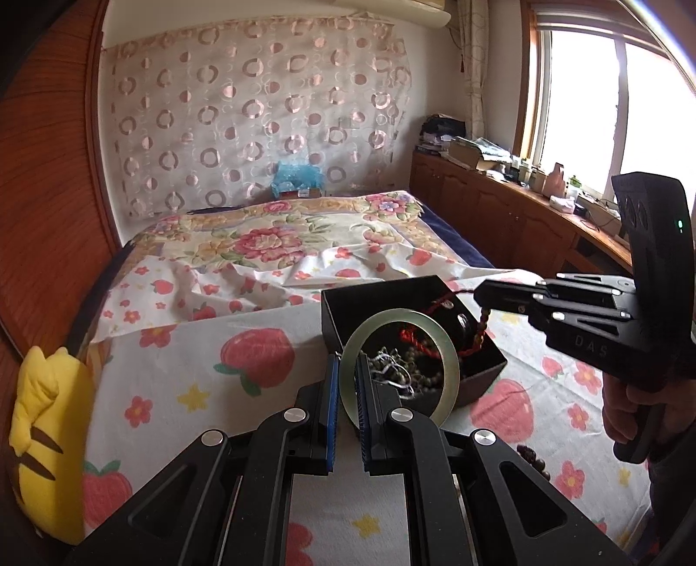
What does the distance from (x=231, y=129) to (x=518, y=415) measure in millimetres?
2023

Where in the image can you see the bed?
[183, 348]

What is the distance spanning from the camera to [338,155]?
6.024 feet

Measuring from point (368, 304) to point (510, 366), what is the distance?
0.174 meters

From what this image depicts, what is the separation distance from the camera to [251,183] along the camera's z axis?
5.772ft

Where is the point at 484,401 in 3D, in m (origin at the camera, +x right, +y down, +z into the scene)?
(0.131, 0.100, 0.218)

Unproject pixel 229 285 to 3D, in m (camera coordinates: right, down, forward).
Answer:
(-0.361, -0.032, 0.762)

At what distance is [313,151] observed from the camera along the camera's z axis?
178.3 centimetres

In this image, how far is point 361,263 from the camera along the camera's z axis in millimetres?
893

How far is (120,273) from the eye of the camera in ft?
2.243

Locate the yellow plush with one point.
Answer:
(39,417)

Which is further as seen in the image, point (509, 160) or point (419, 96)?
point (419, 96)

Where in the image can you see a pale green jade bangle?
(400, 361)

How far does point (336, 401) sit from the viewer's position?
9.1cm

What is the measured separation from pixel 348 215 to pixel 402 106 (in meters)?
1.274

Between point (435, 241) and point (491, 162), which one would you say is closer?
point (435, 241)

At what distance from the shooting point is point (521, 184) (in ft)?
4.420

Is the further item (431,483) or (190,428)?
(190,428)

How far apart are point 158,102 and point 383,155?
177.0 cm

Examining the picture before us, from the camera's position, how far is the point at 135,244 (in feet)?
2.829
